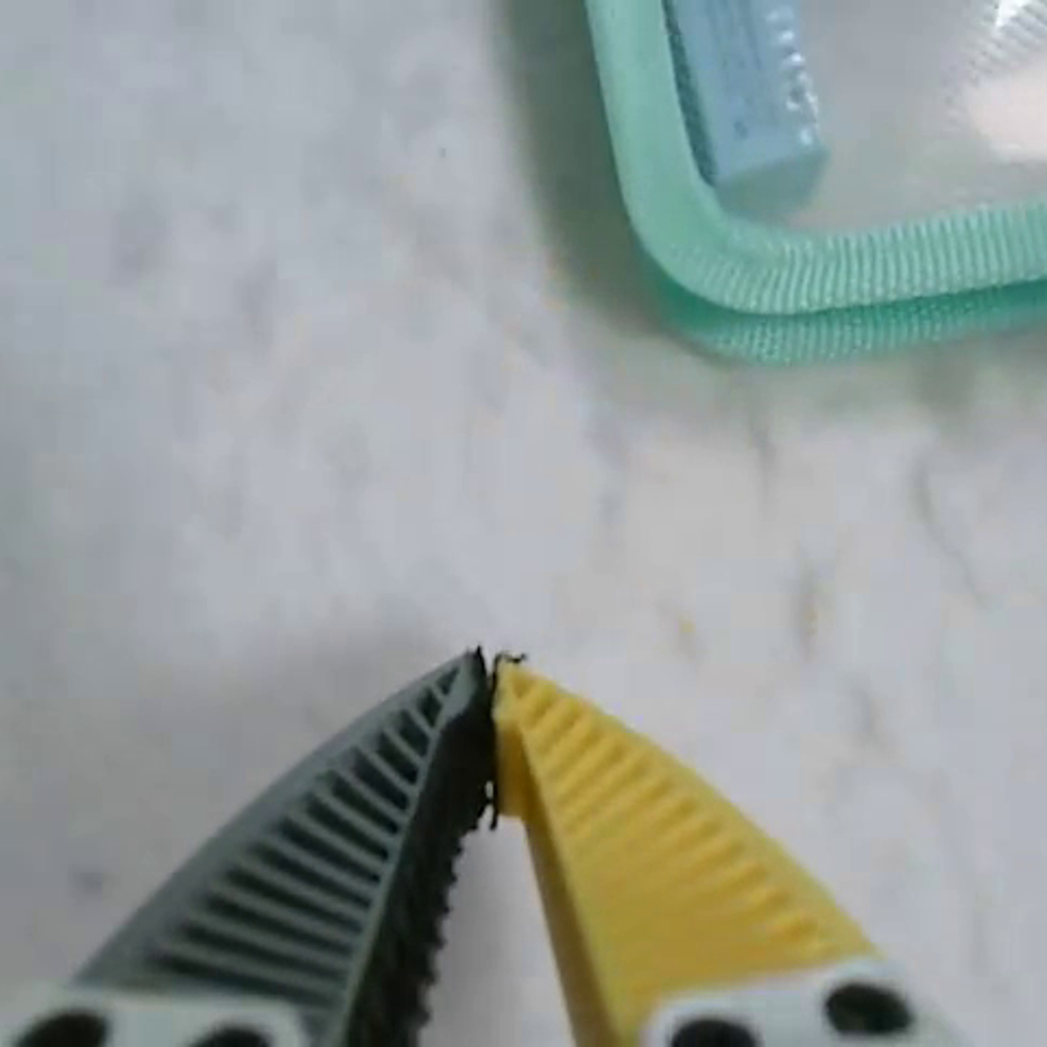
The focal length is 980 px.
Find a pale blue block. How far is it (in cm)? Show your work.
Location: (742, 90)
Opposite edges: (686, 111), (813, 90)
Size in pixels = √((813 - 686)² + (111 - 90)²) = 129 px
Actual size ≈ 2.2 cm
Distance from the camera = focal length × actual size / size in pixels = 980 × 2.2 / 129 = 16.7 cm
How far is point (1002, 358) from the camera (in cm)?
17.4
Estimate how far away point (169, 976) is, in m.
0.08
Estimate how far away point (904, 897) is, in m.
0.16
